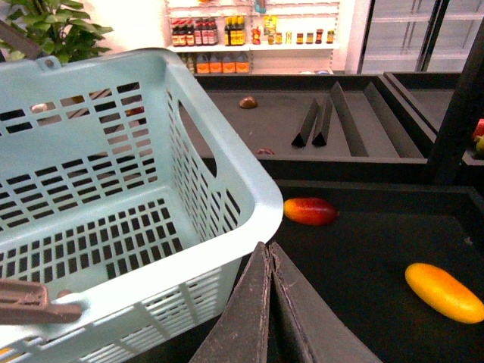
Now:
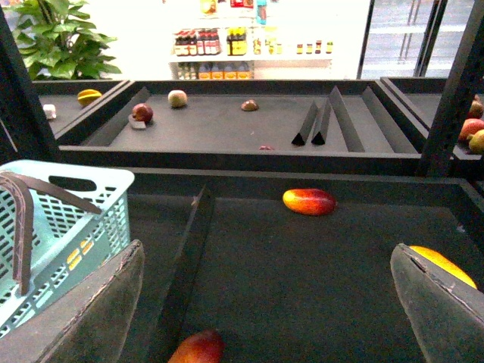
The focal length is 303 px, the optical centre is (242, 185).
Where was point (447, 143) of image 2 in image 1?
[456, 150]
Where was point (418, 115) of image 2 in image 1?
[423, 114]
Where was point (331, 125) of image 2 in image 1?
[332, 124]
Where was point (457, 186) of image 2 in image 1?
[466, 196]
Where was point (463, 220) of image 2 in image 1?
[471, 231]
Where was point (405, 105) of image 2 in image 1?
[409, 103]
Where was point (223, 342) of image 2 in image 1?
out of view
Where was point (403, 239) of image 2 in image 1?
[408, 253]
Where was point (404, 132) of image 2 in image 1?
[409, 133]
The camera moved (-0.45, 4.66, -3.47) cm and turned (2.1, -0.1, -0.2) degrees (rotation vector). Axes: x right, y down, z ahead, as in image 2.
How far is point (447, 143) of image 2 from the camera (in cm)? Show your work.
Same point in image 1: (456, 150)
Lens distortion: small
With the camera's turn undone = (456, 150) rotated by (-2.1, 0.1, 0.2) degrees = (456, 162)
Disparity in y = 162 - 143 = 19 px
Pixels from centre = 162 - 185 = -23 px
Depth = (focal length · move down - pixels from centre · move ahead) / disparity = (303 · 4.66 - (-23) · (-3.47)) / 19 = (1411.98 - 79.81) / 19 = 1332.17 / 19 = 70.1 cm
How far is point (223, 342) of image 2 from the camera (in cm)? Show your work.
Same point in image 1: out of view, so can't triangulate
Depth by eye ≈ 47.8 cm
